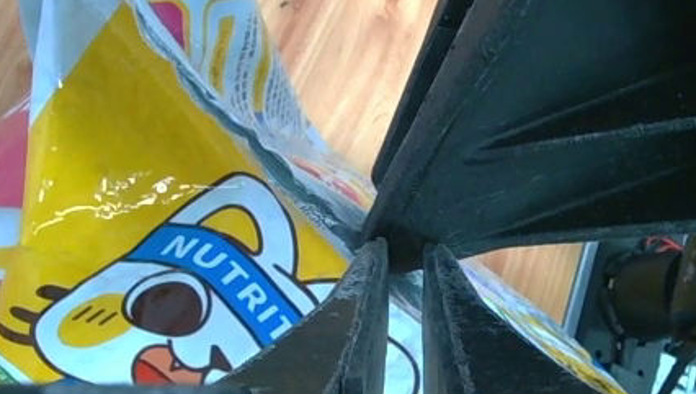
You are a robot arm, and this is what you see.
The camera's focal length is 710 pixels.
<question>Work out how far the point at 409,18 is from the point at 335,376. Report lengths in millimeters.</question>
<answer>I'd say 425 mm.</answer>
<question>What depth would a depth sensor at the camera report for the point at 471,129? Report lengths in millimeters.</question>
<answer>Somewhere near 127 mm.</answer>
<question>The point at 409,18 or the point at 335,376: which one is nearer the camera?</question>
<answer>Going with the point at 335,376.</answer>
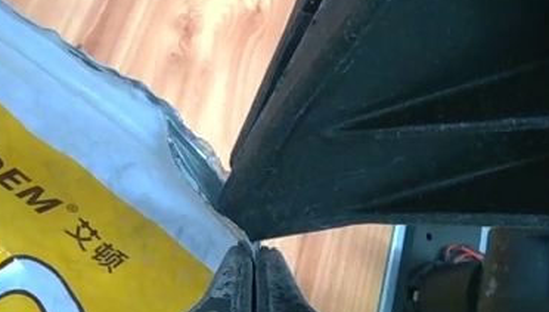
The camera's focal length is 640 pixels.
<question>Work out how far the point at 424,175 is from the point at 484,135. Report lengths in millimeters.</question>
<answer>I'd say 14 mm.</answer>
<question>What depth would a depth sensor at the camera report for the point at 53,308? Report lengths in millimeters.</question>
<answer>Somewhere near 159 mm.</answer>
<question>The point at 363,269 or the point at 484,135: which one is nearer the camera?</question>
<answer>Going with the point at 484,135.</answer>
